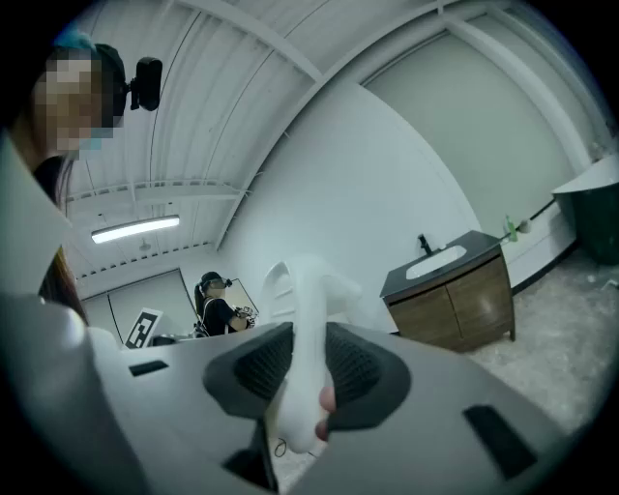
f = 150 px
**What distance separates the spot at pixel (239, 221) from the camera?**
8.1 ft

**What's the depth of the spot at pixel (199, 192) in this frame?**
5.2 ft

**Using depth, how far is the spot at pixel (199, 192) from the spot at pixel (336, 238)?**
5.9 ft

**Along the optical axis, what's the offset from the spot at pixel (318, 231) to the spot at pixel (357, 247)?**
-0.7 ft

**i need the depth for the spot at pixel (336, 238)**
4.8 ft

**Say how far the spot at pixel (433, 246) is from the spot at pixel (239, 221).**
9.0 ft

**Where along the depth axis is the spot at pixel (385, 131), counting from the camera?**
3.2 ft

